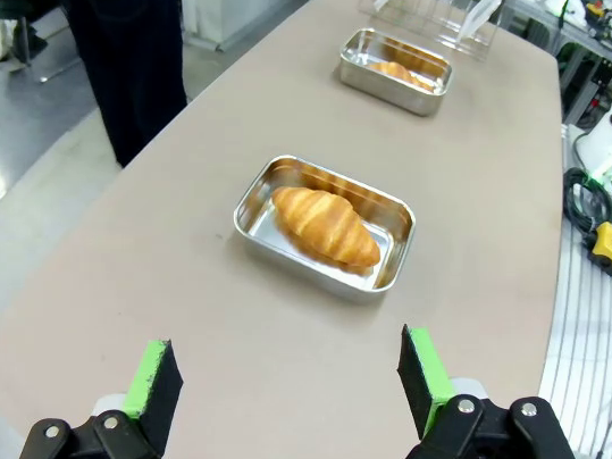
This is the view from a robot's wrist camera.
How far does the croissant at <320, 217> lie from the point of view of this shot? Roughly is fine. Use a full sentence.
Along the camera's viewing axis, the croissant at <320, 217> is 46 centimeters out.
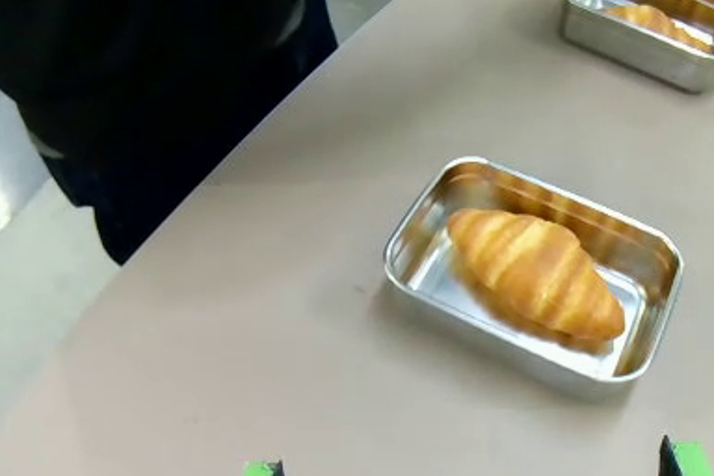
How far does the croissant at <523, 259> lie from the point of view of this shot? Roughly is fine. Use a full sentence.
Along the camera's viewing axis, the croissant at <523, 259> is 46 centimeters out.
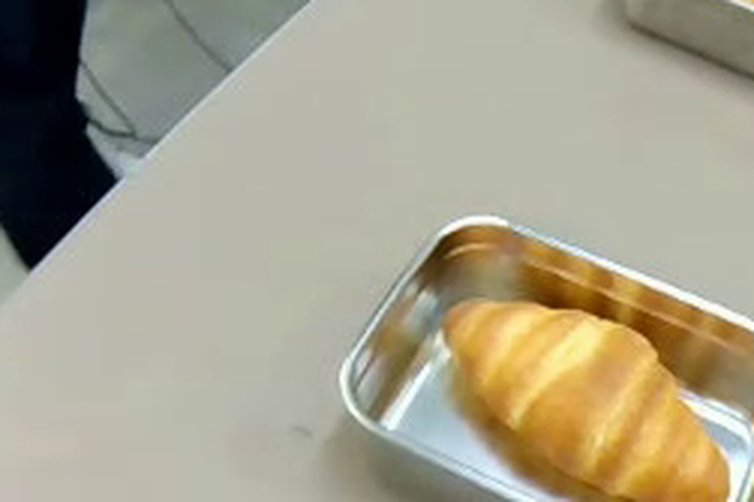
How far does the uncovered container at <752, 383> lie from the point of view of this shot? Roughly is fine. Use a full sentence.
Along the camera's viewing axis, the uncovered container at <752, 383> is 48 centimeters out.
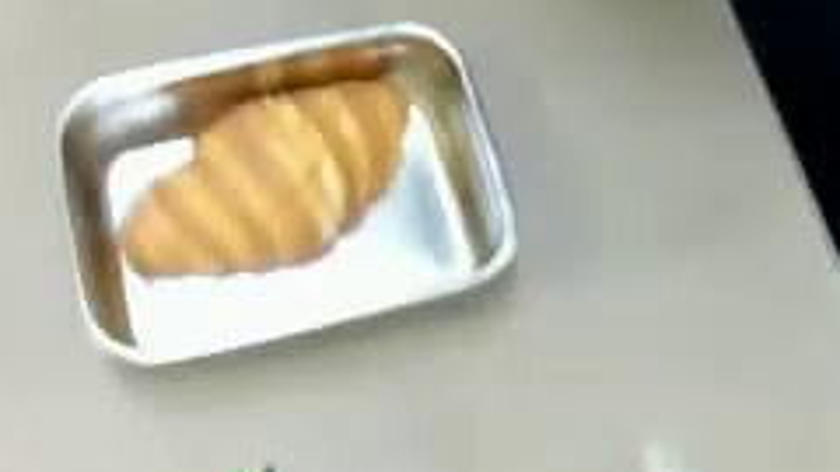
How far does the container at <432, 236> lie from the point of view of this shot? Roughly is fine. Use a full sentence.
Along the camera's viewing axis, the container at <432, 236> is 58 centimeters out.
